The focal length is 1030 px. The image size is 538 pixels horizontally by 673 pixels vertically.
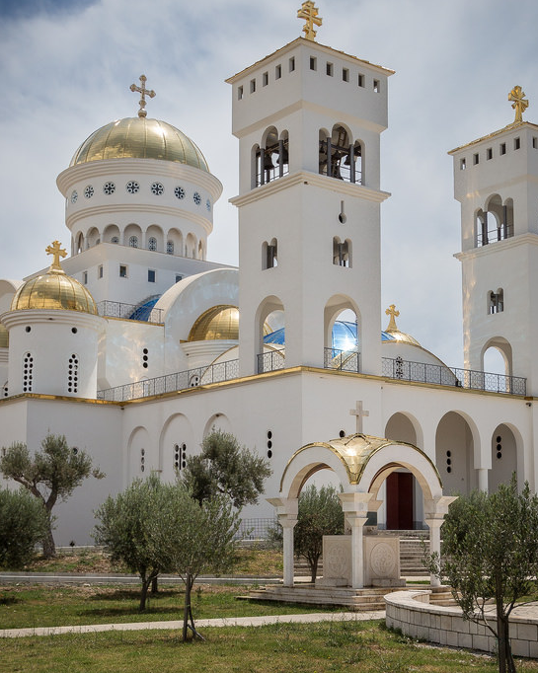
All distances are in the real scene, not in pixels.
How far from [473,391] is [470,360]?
4.05 m

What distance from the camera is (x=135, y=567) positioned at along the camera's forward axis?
1863 cm

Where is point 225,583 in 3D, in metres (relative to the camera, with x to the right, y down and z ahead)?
(-0.89, 5.06, 21.18)

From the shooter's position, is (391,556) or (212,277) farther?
(212,277)

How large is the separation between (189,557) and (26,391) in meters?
20.3

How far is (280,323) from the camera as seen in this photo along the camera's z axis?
3682 centimetres

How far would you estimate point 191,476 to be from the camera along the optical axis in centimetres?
2446

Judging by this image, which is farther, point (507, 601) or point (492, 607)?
point (492, 607)

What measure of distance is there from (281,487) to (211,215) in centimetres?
2356

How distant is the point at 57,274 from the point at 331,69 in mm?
11324

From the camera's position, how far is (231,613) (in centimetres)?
1601

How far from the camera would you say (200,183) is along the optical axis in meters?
39.9

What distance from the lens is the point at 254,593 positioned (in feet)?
61.5

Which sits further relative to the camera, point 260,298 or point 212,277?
point 212,277

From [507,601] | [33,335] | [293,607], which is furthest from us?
[33,335]

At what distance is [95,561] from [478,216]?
17863 mm

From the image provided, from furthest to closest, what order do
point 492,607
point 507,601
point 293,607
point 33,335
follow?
1. point 33,335
2. point 293,607
3. point 492,607
4. point 507,601

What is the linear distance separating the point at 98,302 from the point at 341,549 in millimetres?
20615

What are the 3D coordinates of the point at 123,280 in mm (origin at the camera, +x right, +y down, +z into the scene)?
(-5181, -1993, 36850)

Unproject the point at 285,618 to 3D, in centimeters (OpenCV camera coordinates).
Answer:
(25, 414, 1523)

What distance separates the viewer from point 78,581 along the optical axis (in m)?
21.6

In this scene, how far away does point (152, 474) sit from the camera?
21750mm

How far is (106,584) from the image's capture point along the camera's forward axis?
21.2 metres
